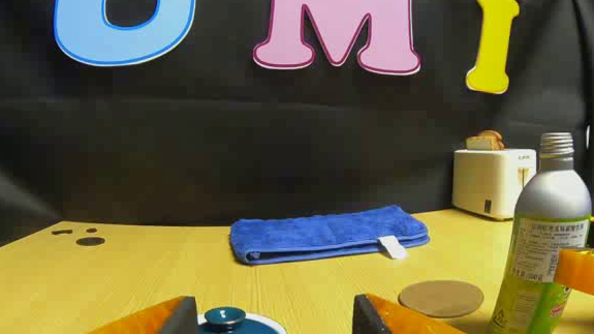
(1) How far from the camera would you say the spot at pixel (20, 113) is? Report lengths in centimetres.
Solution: The spot at pixel (20, 113) sits about 50.4 centimetres away.
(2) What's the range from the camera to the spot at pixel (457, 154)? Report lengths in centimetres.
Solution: Its depth is about 77.2 centimetres.
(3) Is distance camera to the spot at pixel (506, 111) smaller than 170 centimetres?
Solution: yep
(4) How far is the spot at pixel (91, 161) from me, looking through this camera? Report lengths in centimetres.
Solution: About 58.8 centimetres from the camera.
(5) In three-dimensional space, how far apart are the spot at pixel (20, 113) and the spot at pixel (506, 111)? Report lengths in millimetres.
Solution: Looks like 1156 millimetres.
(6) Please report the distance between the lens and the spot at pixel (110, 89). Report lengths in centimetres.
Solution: Estimated at 56.2 centimetres.
